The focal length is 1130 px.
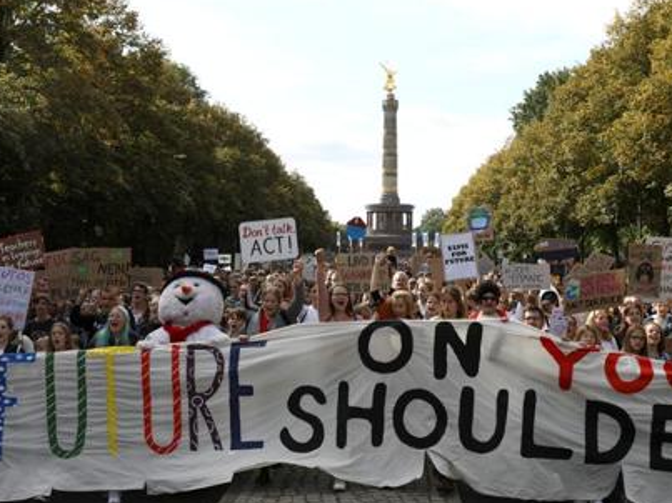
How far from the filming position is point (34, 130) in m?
27.0

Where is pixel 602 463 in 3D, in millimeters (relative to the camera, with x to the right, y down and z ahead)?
(1863, 1484, 7860)

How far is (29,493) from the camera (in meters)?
7.99

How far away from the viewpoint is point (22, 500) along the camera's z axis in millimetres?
7995

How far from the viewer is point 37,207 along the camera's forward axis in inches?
1360

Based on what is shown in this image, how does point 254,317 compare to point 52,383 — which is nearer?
point 52,383

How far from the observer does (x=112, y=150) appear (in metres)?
35.6

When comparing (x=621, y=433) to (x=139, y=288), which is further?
(x=139, y=288)

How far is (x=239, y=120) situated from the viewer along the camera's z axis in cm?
7311

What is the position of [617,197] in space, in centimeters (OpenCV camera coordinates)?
(1057, -203, 4219)

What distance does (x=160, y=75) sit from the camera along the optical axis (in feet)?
138

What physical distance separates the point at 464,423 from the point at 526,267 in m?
8.87

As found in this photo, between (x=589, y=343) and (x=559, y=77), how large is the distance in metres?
70.5

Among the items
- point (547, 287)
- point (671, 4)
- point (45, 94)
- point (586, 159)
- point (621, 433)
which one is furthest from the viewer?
point (586, 159)

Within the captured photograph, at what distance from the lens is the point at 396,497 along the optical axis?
7.95 m

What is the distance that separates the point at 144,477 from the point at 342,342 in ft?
5.65

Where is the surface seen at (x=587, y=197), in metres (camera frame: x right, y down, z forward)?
(10.00, -2.15, 44.69)

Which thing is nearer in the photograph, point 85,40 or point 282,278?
point 282,278

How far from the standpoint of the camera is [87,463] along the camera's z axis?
812 cm

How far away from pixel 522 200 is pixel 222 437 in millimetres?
57048

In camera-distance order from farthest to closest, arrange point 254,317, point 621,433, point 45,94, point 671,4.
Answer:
1. point 671,4
2. point 45,94
3. point 254,317
4. point 621,433

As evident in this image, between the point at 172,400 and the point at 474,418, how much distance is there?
86.0 inches

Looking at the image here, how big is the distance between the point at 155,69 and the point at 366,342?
32415 mm
